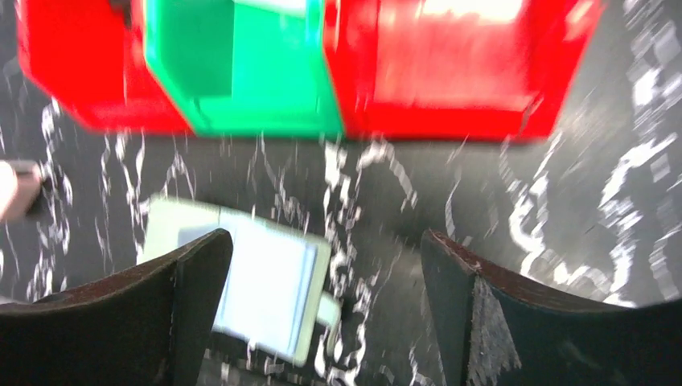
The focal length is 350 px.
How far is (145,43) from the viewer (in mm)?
217

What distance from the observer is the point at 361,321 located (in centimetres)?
26.7

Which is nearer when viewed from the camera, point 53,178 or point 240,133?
point 240,133

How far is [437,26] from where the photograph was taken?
23.4cm

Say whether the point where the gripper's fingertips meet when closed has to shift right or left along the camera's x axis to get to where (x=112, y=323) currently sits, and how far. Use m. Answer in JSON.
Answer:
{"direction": "left", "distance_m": 0.040}

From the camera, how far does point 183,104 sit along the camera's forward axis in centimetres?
24.4

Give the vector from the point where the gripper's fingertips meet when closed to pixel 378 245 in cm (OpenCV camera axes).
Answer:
(3.5, 1.9, 11.0)

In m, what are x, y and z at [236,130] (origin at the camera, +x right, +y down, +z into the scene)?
(-0.078, -0.049, 0.257)

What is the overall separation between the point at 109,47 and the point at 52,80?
6.1 centimetres

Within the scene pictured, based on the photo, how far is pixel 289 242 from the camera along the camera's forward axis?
268mm

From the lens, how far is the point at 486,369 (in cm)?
8.4

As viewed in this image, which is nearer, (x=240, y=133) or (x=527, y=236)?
(x=527, y=236)

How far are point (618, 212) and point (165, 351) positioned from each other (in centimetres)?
24.8

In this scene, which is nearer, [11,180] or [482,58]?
[482,58]

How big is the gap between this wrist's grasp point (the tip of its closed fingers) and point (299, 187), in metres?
0.133

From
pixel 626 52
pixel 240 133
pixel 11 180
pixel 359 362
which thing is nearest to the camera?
pixel 626 52

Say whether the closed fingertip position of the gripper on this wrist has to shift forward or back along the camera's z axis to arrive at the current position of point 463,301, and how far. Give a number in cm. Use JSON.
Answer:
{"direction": "back", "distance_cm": 5.0}

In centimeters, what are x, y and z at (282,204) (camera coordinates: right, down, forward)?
(-4.8, 0.7, 28.2)

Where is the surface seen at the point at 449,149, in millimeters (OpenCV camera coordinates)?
(74, -33, 239)

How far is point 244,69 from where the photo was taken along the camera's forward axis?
0.283m

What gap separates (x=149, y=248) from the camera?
0.961ft

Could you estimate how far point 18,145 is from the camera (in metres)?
0.382

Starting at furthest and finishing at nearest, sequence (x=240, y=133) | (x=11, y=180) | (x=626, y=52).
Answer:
(x=11, y=180) > (x=240, y=133) > (x=626, y=52)

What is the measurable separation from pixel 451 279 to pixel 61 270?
1.420ft

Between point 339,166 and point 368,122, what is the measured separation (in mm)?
55

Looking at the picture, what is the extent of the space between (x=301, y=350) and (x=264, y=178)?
14.2cm

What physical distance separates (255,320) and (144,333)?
8.37 inches
